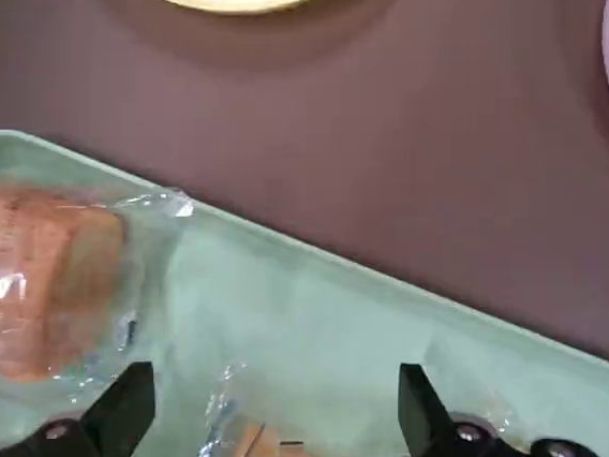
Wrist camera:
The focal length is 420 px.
**camera to the surface at (427, 342) distance pls
Report lengths in cm.**
About 20.6cm.

**Depth order question: does the surface at (403, 276) come after the surface at (12, 342) going away from the camera?**
Yes.

**What's the distance to the surface at (479, 153) from the camera position (cm)?**
About 20.8cm.

**So how far away from us is the surface at (43, 153) in this picture (cm)?**
About 19.8cm.

**Give me the range from the camera to the surface at (162, 359). Report lengths in cm.**
About 20.4cm.

**How far is the surface at (244, 379) from me, looking through this camera (cm)?**
About 20.5cm.

**Please estimate how far the surface at (427, 342) lies from the surface at (244, 379). Report lengths in cm.**
About 9.2cm.

**Calculate the distance from the surface at (43, 153) to the surface at (403, 276). Report lengths in cm.**
About 18.5cm.

